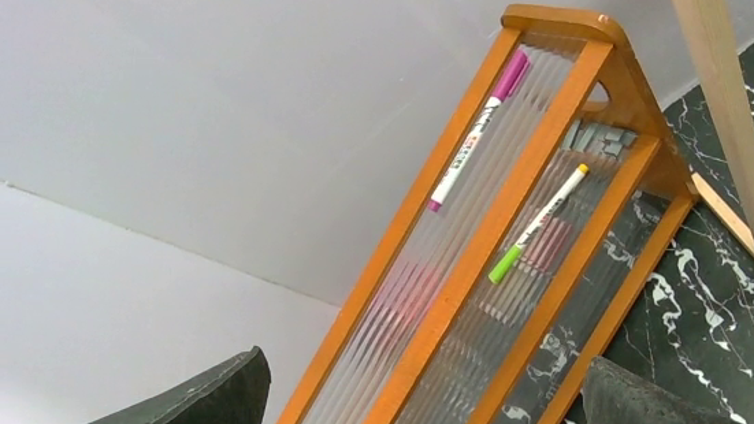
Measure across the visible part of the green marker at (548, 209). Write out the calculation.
Physical size ≈ 14.0 cm
Edge pixels: (492, 280), (584, 165)
Apparent size = √((584 - 492)² + (280 - 165)²) = 147 px
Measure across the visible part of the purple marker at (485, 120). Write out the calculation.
Physical size ≈ 14.1 cm
Edge pixels: (433, 211), (524, 54)
Apparent size = √((524 - 433)² + (211 - 54)²) = 181 px
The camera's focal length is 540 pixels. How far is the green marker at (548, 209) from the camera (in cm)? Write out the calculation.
Distance from the camera = focal length × physical size / apparent size = 540 × 14.0 / 147 = 51.4 cm
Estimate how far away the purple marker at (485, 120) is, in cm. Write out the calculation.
Distance from the camera = focal length × physical size / apparent size = 540 × 14.1 / 181 = 42.1 cm
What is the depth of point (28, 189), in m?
0.520
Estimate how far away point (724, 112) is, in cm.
30.1
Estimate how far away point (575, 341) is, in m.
0.633
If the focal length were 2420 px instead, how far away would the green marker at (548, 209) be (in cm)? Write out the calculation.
Distance from the camera = focal length × physical size / apparent size = 2420 × 14.0 / 147 = 230.5 cm
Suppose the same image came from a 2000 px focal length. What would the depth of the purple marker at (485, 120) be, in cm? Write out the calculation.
Distance from the camera = focal length × physical size / apparent size = 2000 × 14.1 / 181 = 155.8 cm
